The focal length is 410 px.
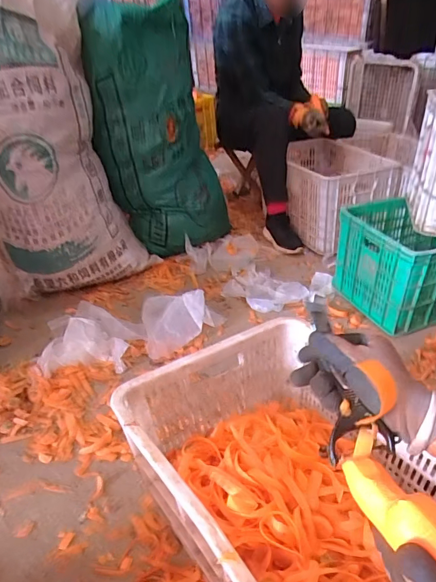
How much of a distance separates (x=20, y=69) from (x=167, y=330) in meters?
0.69

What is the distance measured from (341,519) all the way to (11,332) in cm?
105.8

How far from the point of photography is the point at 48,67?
1.25 m

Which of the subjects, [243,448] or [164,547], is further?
[164,547]

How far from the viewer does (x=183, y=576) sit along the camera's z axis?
1.959 feet

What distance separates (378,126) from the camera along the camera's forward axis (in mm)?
2101

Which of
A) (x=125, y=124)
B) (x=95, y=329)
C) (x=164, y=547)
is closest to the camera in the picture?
(x=164, y=547)

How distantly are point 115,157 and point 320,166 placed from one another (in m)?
0.94

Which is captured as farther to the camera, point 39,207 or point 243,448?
point 39,207

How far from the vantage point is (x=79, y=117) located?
1.31 metres

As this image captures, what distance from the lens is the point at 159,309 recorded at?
4.143ft

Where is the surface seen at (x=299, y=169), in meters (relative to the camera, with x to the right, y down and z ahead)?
(0.301, -0.408, 1.529)

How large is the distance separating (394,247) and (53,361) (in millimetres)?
891

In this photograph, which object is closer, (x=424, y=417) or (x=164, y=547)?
(x=424, y=417)

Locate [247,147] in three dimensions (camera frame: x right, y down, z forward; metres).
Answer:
(0.140, -0.557, 1.831)

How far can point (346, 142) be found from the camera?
182.2 cm

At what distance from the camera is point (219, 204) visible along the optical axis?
168.3 centimetres

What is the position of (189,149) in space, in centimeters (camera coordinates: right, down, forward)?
(-7.4, -43.8, 150.5)

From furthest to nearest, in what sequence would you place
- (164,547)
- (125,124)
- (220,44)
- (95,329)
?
(220,44) > (125,124) > (95,329) > (164,547)

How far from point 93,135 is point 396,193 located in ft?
3.42

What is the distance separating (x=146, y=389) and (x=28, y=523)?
1.174 ft

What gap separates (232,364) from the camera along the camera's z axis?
2.338ft

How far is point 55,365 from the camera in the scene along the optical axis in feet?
3.41
